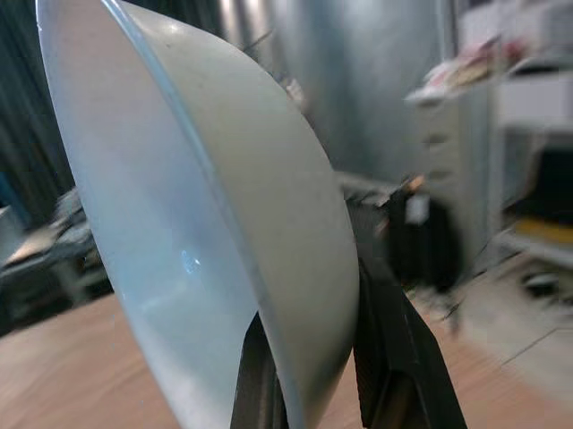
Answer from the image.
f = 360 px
From the camera, pixel (159, 366) is more distant than pixel (326, 282) by 0.105m.
Along the camera's viewing axis, pixel (166, 394) is 0.165m out.
Measured in 3D, the distance from pixel (166, 394) to pixel (326, 282) is 0.138m.
Measured from the camera, pixel (268, 346) is 0.063m away.
In the real scene, pixel (268, 346) and pixel (159, 366) are separated by 0.132m, point to point.
